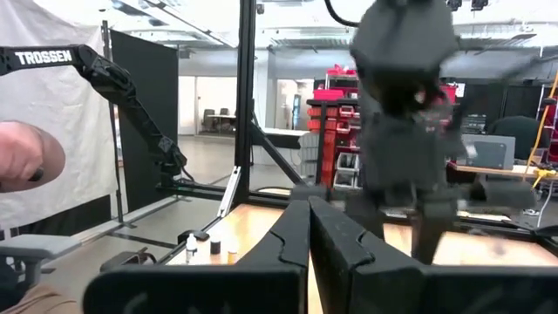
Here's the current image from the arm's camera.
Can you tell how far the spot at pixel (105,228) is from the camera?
Roughly 2.306 meters.
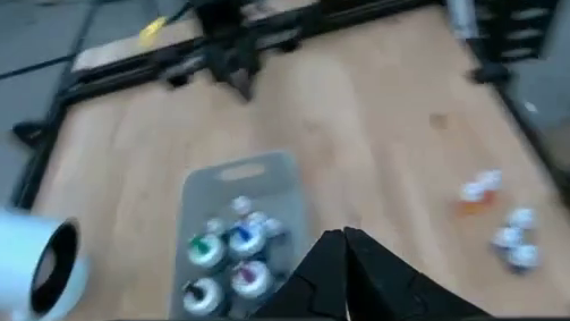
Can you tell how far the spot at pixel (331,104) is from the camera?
Roughly 0.567 meters.
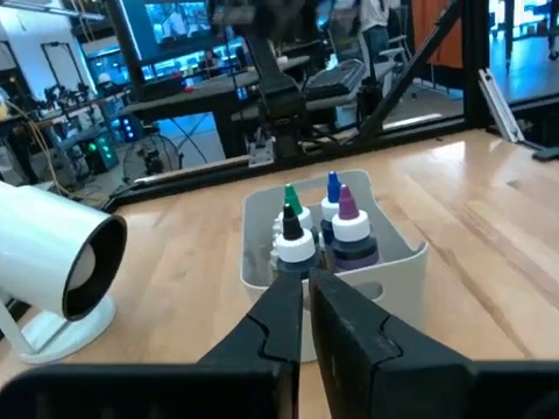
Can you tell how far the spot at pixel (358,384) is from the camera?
Roughly 0.068 meters.
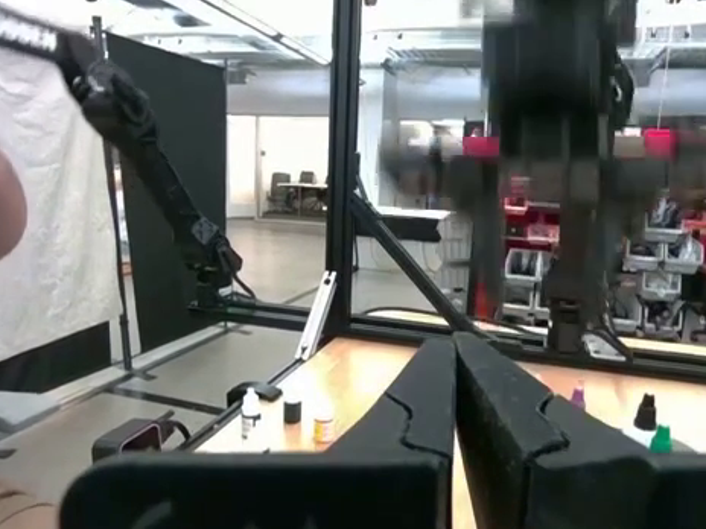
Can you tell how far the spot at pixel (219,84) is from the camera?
Roughly 3.128 meters.
